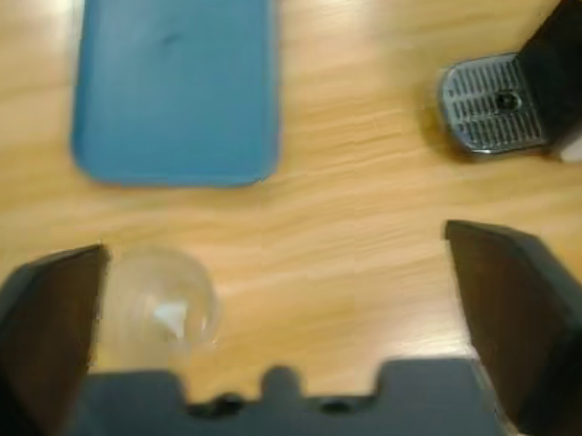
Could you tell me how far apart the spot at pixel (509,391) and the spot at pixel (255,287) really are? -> ~0.264 m
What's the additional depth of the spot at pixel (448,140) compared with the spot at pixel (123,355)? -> ~0.076 m
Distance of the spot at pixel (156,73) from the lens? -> ~0.390 m
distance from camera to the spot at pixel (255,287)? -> ~0.339 m
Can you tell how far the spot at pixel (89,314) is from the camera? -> ~0.104 m
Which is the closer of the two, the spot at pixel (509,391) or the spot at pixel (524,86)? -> the spot at pixel (509,391)
